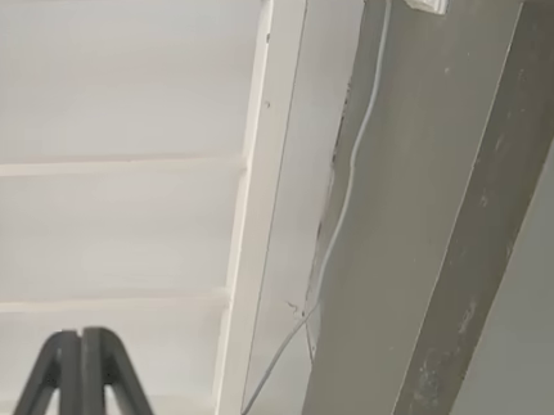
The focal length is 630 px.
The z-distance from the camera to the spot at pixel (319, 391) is 104.3 cm.
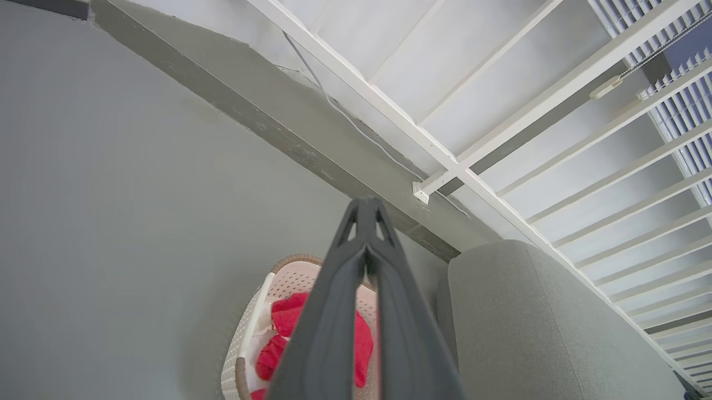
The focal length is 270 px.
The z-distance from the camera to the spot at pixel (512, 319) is 52.9 cm.
